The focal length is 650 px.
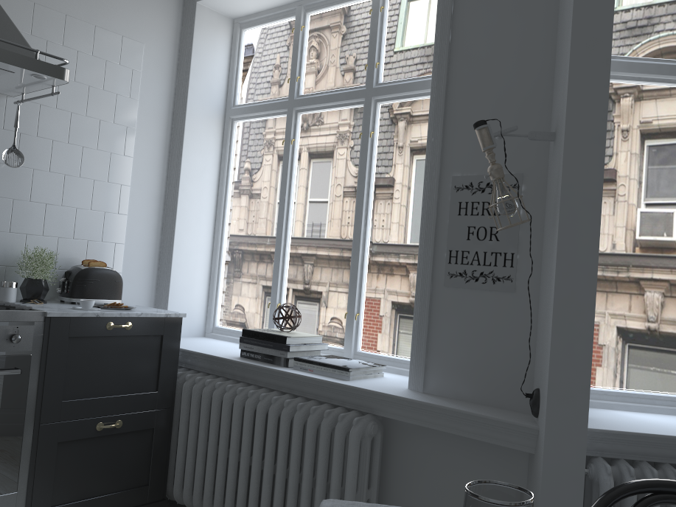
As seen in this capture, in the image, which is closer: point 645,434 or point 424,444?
point 645,434

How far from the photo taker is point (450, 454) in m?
2.62

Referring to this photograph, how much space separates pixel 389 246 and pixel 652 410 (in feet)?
4.52

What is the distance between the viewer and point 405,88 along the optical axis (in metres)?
3.28

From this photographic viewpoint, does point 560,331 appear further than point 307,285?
No

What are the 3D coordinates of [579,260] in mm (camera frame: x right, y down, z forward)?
(778, 22, 2109)

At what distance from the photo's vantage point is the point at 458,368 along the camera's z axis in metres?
2.62

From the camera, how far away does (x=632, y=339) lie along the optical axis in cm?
272

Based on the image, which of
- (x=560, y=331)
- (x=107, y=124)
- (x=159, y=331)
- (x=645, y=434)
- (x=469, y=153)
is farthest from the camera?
(x=107, y=124)

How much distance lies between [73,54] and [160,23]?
24.4 inches

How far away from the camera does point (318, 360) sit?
3.03 meters

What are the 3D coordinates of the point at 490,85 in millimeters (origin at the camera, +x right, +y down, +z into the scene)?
(615, -679, 2624)

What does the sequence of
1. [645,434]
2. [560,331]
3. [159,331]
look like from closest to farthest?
1. [560,331]
2. [645,434]
3. [159,331]

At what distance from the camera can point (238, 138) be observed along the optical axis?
4117mm

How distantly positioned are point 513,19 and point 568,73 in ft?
1.83

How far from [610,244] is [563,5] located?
1.00 meters

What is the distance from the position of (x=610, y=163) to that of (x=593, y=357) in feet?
2.69

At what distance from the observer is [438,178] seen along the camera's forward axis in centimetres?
274

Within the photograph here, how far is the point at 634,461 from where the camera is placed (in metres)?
2.37

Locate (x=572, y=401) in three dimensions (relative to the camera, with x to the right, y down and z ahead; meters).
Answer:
(0.75, 0.47, 2.09)

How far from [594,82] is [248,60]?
8.26 ft

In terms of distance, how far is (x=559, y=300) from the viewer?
6.93ft
